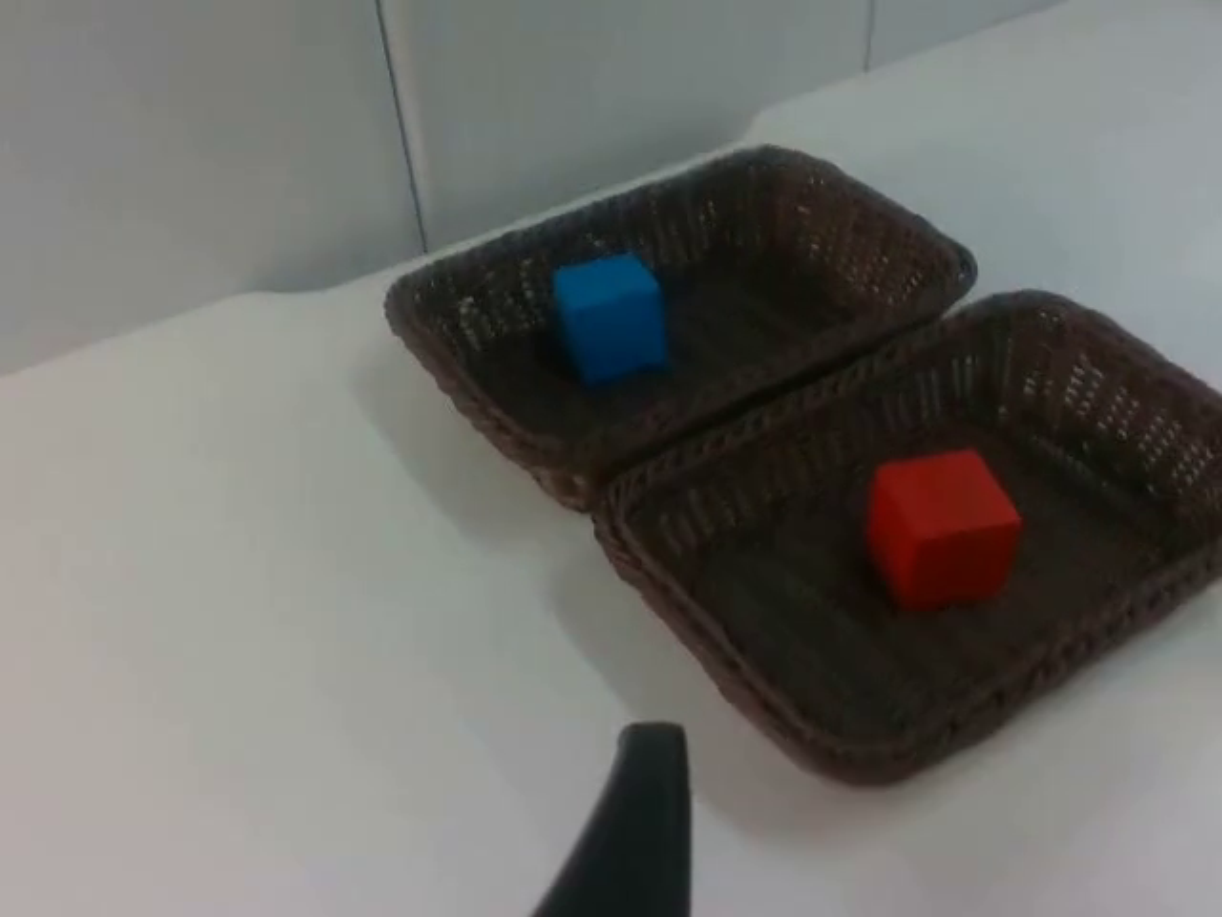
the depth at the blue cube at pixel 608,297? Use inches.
24.8 inches
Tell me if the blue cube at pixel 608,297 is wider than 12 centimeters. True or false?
False
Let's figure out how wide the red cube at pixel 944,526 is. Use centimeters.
6.9 centimeters
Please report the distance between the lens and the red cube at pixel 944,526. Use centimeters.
50.7 centimeters
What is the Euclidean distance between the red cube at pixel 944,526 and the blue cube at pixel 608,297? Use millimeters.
224 millimeters
